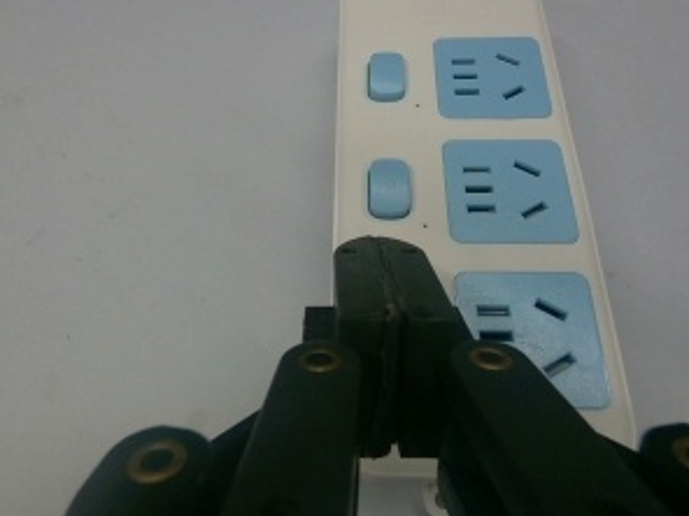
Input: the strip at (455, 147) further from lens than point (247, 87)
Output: no
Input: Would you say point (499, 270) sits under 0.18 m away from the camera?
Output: yes
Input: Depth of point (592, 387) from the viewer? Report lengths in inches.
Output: 5 in
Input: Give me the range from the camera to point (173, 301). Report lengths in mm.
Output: 162 mm
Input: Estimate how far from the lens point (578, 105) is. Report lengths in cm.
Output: 19 cm
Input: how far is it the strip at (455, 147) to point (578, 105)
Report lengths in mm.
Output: 77 mm
